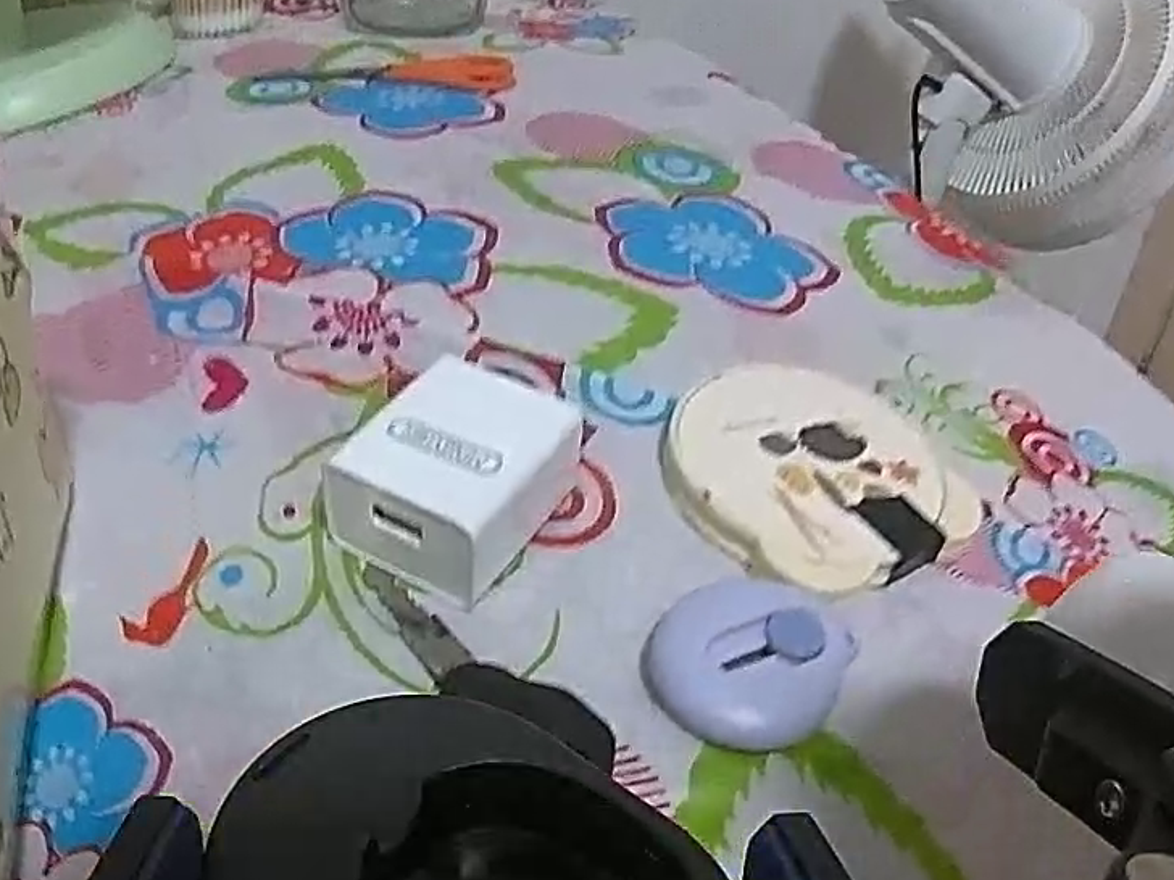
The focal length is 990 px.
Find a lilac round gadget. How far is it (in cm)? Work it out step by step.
Position in the image: (752, 669)
Endpoints: (663, 616), (831, 712)
Size in the image = √((831 - 663)² + (712 - 616)²) = 193 px
True size ≈ 3.9 cm
Depth = focal length · true size / size in the image = 990 · 3.9 / 193 = 20.0 cm
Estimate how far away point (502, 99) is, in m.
0.418
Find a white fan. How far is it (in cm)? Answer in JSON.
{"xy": [1055, 94], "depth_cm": 58.9}
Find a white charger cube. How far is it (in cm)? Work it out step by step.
Position in the image: (453, 476)
Endpoints: (378, 566), (521, 381)
Size in the image = √((521 - 378)² + (566 - 381)²) = 234 px
True size ≈ 5.2 cm
Depth = focal length · true size / size in the image = 990 · 5.2 / 234 = 22.0 cm
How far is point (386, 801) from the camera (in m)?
0.117
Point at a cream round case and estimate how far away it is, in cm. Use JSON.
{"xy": [821, 481], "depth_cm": 22.7}
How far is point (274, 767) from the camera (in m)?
0.126
